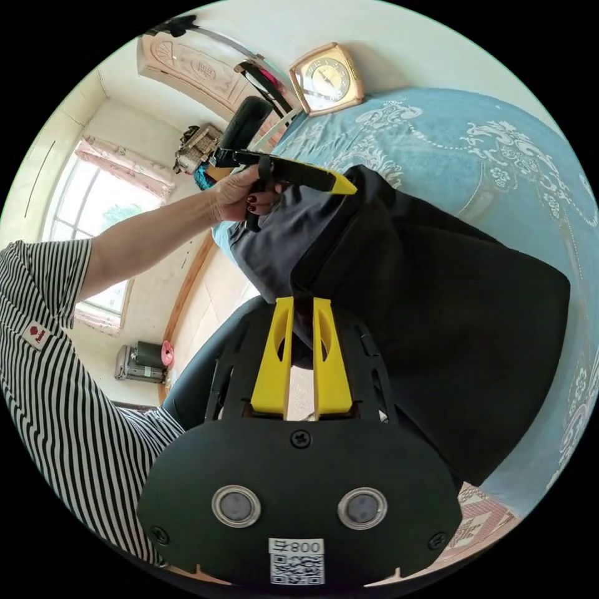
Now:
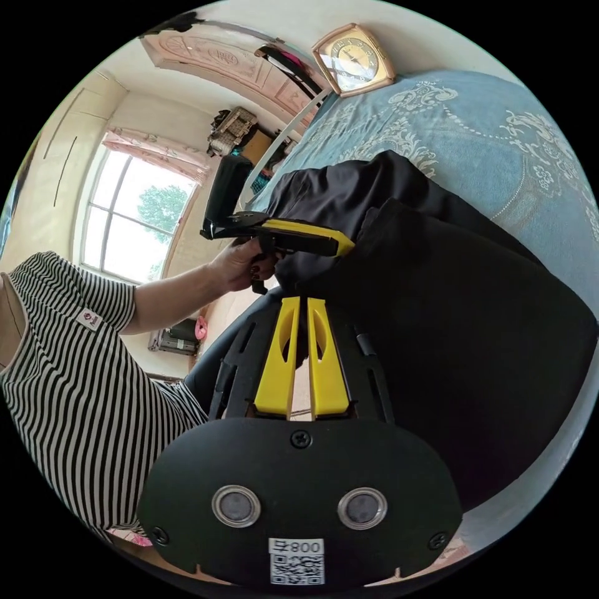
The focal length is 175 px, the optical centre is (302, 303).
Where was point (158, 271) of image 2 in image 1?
[119, 296]
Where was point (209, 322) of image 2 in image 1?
[176, 347]
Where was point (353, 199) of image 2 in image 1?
[327, 208]
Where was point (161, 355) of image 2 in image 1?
[129, 383]
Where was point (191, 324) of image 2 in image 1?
[156, 349]
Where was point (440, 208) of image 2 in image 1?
[409, 209]
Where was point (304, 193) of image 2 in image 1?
[277, 205]
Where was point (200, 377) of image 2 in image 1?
[181, 397]
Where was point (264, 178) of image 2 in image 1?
hidden
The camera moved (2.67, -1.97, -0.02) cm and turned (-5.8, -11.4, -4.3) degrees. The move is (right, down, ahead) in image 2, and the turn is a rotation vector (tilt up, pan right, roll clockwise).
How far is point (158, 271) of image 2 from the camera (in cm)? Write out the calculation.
Match in image 1: (119, 296)
Lens distortion: too large to triangulate
Depth ≈ 235.8 cm
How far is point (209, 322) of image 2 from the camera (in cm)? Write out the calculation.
Match in image 1: (176, 347)
Lens distortion: too large to triangulate
Depth ≈ 260.1 cm
